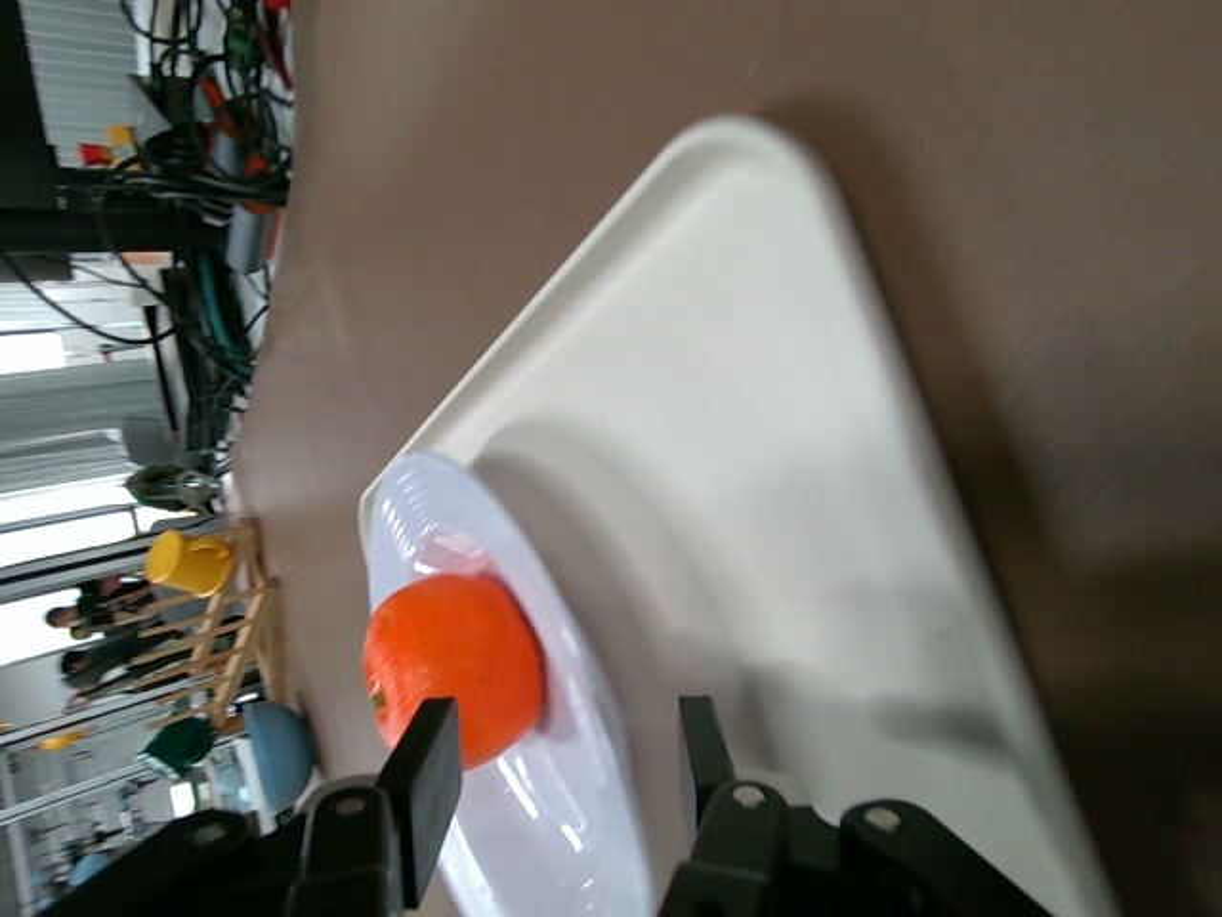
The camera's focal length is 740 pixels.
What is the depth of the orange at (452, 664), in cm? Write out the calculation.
Actual size ≈ 7.0 cm
Opposite edges: (424, 579), (484, 760)
Size in pixels = √((484 − 424)² + (760 − 579)²) = 191 px
Depth = focal length × actual size / size in pixels = 740 × 7.0 / 191 = 27.1 cm
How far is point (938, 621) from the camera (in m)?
0.142
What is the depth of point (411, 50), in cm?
30.2
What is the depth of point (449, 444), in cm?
33.1
